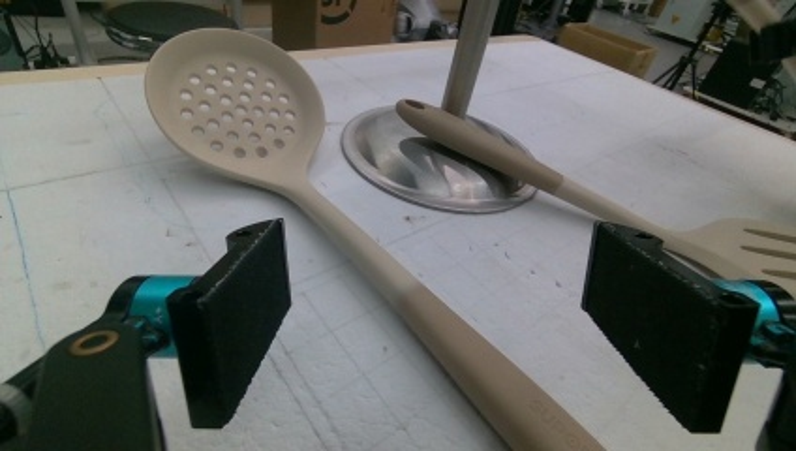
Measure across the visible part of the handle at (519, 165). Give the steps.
Physical size ≈ 19.1 cm
Edges: (396, 104), (660, 236)
Size in the image = √((660 - 396)² + (236 - 104)²) = 295 px
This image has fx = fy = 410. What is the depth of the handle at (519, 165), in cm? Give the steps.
Depth = focal length × physical size / size in the image = 410 × 19.1 / 295 = 26.5 cm
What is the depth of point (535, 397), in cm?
14.7
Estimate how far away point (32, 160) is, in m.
0.226
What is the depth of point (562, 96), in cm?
45.0
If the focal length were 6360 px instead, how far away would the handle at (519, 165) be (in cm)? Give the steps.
Depth = focal length × physical size / size in the image = 6360 × 19.1 / 295 = 411.8 cm
